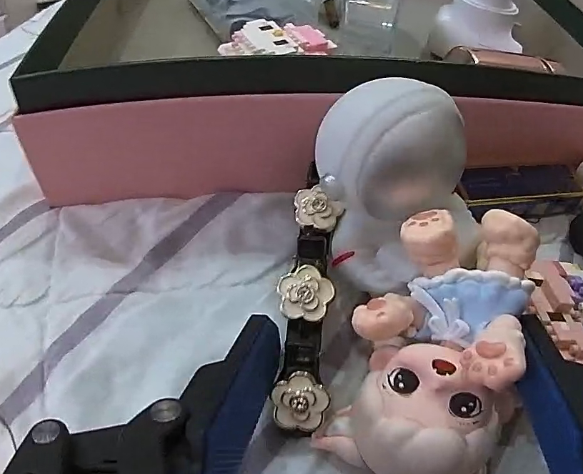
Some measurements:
Q: Which is the far one, the spot at pixel (x=94, y=332) or the spot at pixel (x=98, y=447)?
A: The spot at pixel (x=94, y=332), I'd say.
Q: how far is the spot at pixel (x=414, y=229) from the spot at pixel (x=113, y=119) in real life
A: They're about 10.2 centimetres apart.
Q: For my depth test, please say which of the spot at pixel (x=414, y=229) and the spot at pixel (x=113, y=119) is the farther object.
A: It's the spot at pixel (x=113, y=119).
Q: please estimate depth for the spot at pixel (x=180, y=459)
A: 7.2 centimetres, roughly.
Q: What's the as-the-crow-flies distance from the spot at pixel (x=71, y=10) to the spot at pixel (x=53, y=185)?
A: Straight line: 7.8 centimetres.
Q: Please tell me the depth of the spot at pixel (x=53, y=185) as seen from the camera.
A: Its depth is about 15.4 centimetres.
Q: I'd like the distance from the camera to the spot at pixel (x=71, y=10).
A: Roughly 16.0 centimetres from the viewpoint.
